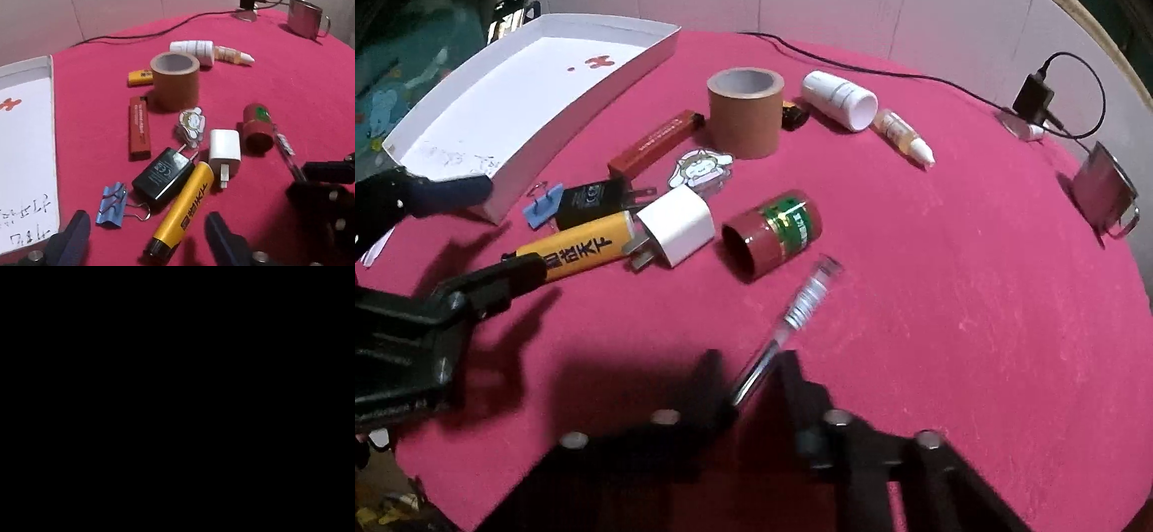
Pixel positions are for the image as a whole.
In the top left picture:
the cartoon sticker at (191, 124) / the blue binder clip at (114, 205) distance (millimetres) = 100
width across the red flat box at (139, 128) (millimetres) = 19
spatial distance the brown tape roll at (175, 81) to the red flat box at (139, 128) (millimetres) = 57
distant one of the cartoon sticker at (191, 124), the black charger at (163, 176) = cartoon sticker
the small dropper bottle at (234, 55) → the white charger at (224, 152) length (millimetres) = 191
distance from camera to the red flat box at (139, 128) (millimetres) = 196
